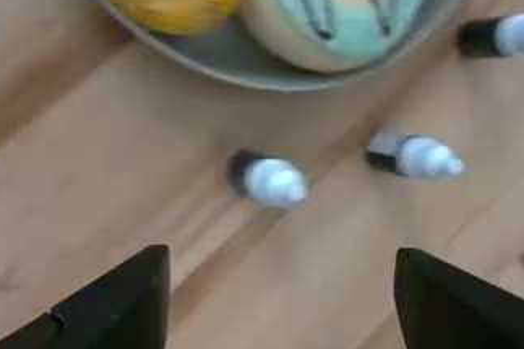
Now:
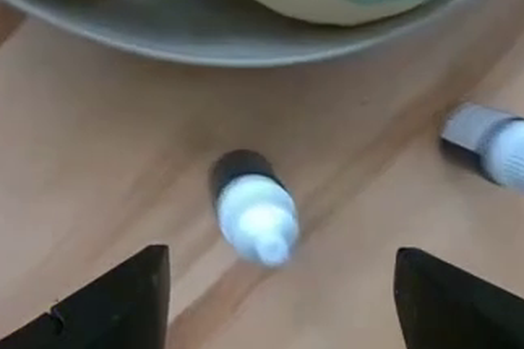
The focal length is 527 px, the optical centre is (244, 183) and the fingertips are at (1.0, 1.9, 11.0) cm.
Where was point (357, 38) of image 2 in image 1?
[332, 80]
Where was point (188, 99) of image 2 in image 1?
[223, 113]
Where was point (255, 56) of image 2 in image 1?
[273, 84]
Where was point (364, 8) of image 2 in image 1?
[339, 63]
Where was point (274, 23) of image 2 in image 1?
[283, 68]
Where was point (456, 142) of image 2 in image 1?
[378, 151]
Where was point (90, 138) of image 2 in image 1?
[153, 133]
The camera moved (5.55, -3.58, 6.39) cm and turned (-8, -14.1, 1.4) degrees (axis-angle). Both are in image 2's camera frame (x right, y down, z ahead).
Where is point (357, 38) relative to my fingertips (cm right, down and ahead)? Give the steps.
Match in image 1: (332, 80)
Lens distortion: small
With the camera's turn undone = (332, 80) rotated by (8, 14.1, -1.4) degrees = (477, -15)
Parallax in x = 477 - 357 = 120 px
Pixels from centre = 477 - 244 = 233 px
Depth = (focal length * move right - pixels from centre * move ahead) / parallax = (527 * 5.55 - 233 * 6.39) / 120 = (2924.85 - 1488.87) / 120 = 1435.98 / 120 = 12.0 cm
Right of the camera = (x - centre x) * depth / focal length = (357 - 244) * 12.0 / 527 = 2.6 cm
Down from the camera = (y - centre y) * depth / focal length = (38 - 183) * 12.0 / 527 = -3.3 cm
Offset = (right, down, depth) - fingertips = (2.6, -3.3, 12.0) - (1.0, 1.9, 11.0) = (1.6, -5.2, 1.0) cm
Would the fingertips close on that exact spot? no
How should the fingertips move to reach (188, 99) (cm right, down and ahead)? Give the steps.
Match in image 1: (223, 113)
Lens distortion: small
With the camera's turn undone = (223, 113) rotated by (8, 14.1, -1.4) degrees = (353, 32)
Parallax in x = 353 - 188 = 165 px
Pixels from centre = 353 - 244 = 109 px
Depth = (focal length * move right - pixels from centre * move ahead) / parallax = (527 * 5.55 - 109 * 6.39) / 165 = (2924.85 - 696.51) / 165 = 2228.34 / 165 = 13.5 cm
Right of the camera = (x - centre x) * depth / focal length = (188 - 244) * 13.5 / 527 = -1.4 cm
Down from the camera = (y - centre y) * depth / focal length = (99 - 183) * 13.5 / 527 = -2.2 cm
Offset = (right, down, depth) - fingertips = (-1.4, -2.2, 13.5) - (1.0, 1.9, 11.0) = (-2.4, -4.1, 2.5) cm
Would the fingertips close on that exact spot? no
